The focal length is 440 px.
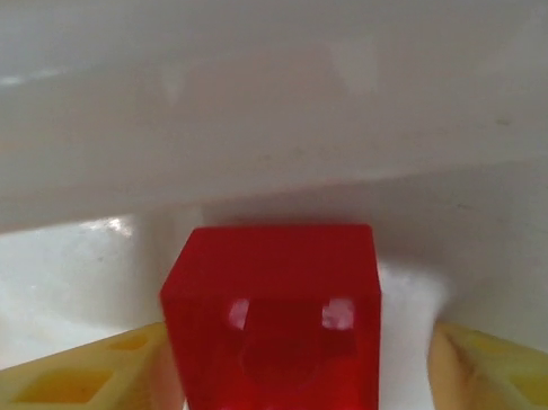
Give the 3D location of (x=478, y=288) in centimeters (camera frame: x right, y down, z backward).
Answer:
(4.0, 1.6, -8.5)

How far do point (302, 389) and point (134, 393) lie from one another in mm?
26

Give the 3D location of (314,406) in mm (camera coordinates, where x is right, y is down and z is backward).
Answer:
(6, 32, -72)

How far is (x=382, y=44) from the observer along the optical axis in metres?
0.065

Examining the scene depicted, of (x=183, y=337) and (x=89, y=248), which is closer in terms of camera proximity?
(x=183, y=337)

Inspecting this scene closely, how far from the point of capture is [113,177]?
0.269ft

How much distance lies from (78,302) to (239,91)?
59 millimetres

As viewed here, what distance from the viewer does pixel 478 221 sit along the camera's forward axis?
0.256ft

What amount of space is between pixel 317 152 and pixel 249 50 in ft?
0.066

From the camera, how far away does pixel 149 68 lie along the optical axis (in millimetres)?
72

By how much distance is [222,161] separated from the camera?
0.078 metres

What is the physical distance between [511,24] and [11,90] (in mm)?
81

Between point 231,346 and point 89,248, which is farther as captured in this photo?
point 89,248

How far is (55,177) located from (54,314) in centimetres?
3.4

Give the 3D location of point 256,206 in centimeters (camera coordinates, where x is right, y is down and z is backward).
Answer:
(-0.3, 0.0, -8.1)

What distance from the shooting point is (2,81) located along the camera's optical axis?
0.075 m

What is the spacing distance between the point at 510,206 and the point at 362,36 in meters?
0.040

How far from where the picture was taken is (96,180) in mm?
83

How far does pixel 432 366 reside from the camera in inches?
3.62

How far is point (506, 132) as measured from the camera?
0.228 ft
